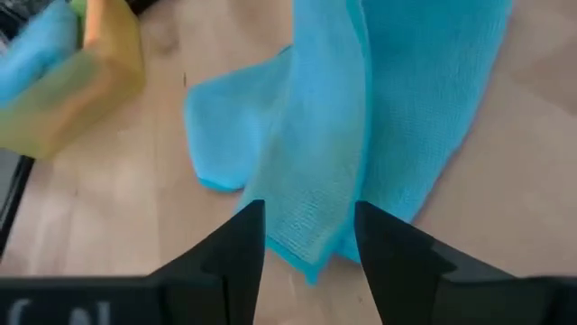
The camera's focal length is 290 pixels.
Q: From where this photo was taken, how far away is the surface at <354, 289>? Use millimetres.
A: 135 millimetres
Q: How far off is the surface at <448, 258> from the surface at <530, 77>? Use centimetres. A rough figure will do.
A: 14 centimetres
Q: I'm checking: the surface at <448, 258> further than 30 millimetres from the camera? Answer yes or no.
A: Yes
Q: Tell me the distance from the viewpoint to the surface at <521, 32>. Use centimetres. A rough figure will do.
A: 17 centimetres
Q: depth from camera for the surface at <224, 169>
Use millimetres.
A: 198 millimetres
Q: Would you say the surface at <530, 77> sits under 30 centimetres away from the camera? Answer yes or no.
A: Yes
